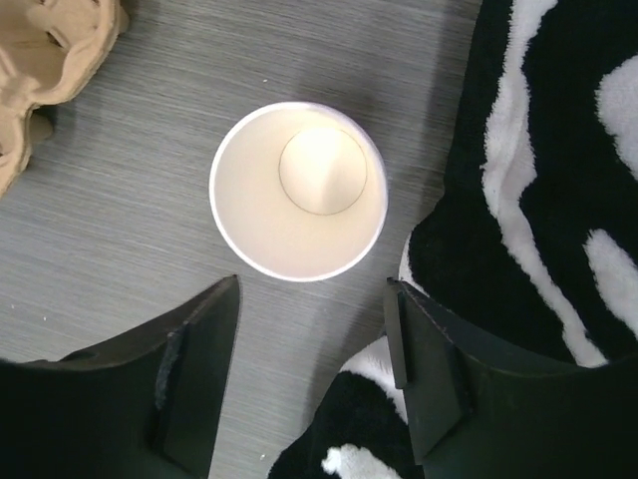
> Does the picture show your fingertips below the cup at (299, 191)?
yes
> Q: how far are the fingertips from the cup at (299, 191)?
~5.5 in
